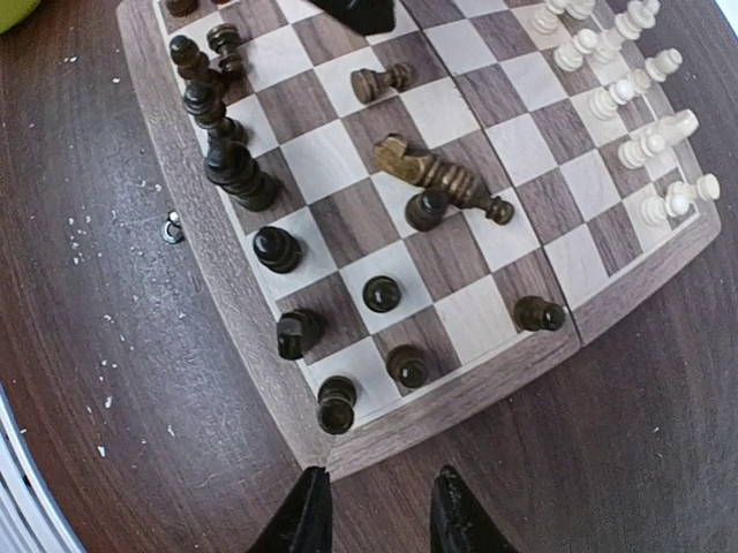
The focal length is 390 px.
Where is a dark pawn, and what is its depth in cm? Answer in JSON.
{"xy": [278, 250], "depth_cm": 12.4}
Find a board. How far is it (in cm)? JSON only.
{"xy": [490, 103], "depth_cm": 17.2}
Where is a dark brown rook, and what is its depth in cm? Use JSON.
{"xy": [370, 83], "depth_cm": 15.4}
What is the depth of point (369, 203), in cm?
16.5
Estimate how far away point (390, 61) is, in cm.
16.9
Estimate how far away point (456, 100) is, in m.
0.170
